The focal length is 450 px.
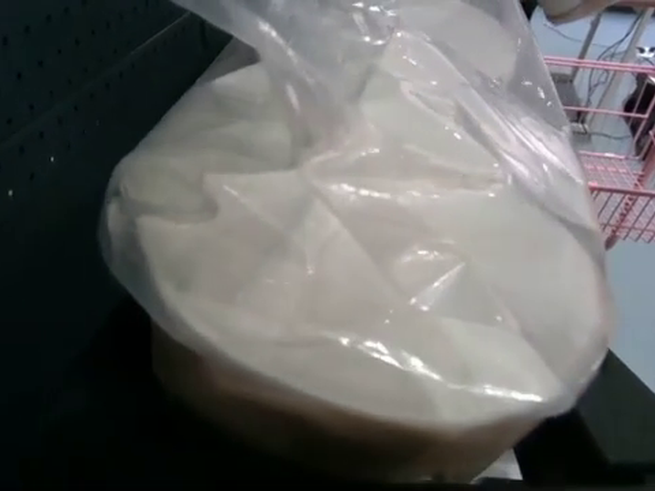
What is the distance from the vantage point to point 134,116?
0.476 meters

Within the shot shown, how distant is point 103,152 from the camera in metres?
0.430

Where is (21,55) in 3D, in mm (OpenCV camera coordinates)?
(-240, -149, 340)

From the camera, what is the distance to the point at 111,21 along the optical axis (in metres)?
0.431

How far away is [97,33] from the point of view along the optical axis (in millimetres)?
414

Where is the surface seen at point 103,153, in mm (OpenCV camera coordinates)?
(-220, -90, 430)

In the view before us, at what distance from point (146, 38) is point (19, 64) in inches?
6.87

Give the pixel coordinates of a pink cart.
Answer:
[631,137]

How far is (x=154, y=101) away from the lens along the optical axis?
0.508 metres

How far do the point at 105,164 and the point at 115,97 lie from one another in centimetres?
7.2

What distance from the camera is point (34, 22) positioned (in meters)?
0.349

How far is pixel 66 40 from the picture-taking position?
38.0cm

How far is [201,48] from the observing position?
1.960 feet

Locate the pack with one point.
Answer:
(358,287)

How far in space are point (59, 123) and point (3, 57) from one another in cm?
6.6
